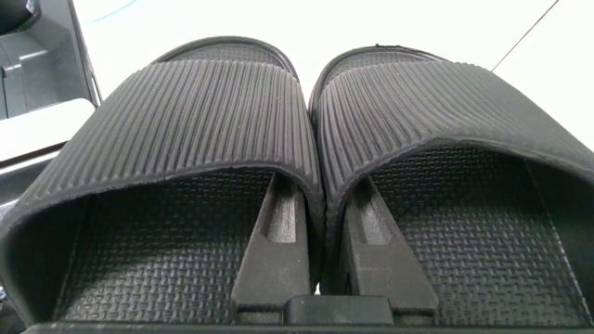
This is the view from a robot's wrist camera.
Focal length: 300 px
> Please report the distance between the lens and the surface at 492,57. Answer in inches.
Approx. 16 inches.
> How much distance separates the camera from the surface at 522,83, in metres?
Approx. 0.39 metres.
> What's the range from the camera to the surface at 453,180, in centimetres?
Approx. 11 centimetres.
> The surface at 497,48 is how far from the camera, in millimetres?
Approx. 400 millimetres.
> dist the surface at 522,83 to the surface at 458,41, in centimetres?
Approx. 10 centimetres.
